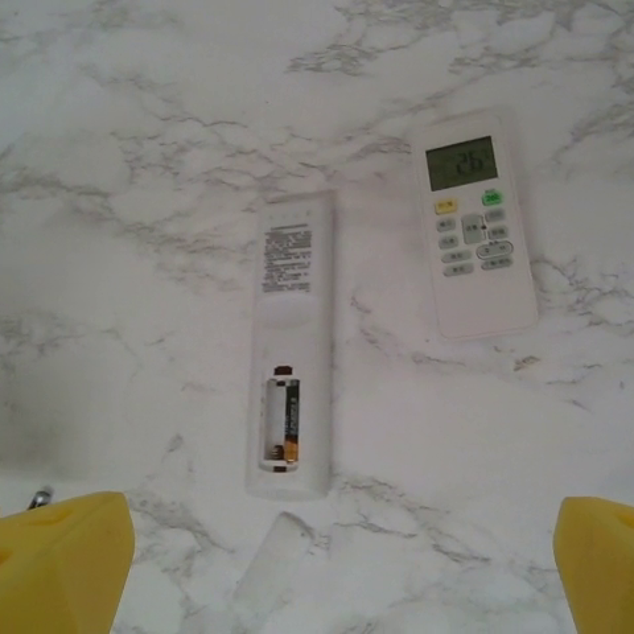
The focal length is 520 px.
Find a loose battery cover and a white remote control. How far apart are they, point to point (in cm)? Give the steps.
Loose battery cover: at (268, 562), depth ~ 30.6 cm
White remote control: at (289, 303), depth ~ 31.3 cm
Difference in the image plane ~ 15.4 cm
Depth difference = 31.3 - 30.6 = 0.7 cm
Straight-line distance = sqrt(difference in the image plane**2 + depth difference**2) = sqrt(15.4**2 + 0.7**2) = 15.4 cm
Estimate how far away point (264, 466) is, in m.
0.296
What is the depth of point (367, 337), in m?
0.314
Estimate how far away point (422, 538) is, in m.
0.283
